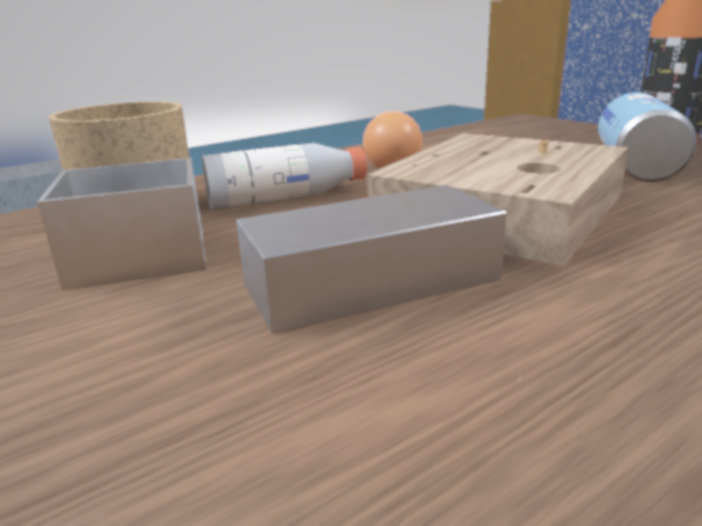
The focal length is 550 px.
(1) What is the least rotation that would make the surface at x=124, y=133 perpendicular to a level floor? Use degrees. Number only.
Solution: 0
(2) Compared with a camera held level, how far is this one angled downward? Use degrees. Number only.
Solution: 24
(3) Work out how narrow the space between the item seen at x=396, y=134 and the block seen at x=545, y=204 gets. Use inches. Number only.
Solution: 1.6
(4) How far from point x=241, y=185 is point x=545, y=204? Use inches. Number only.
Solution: 9.8
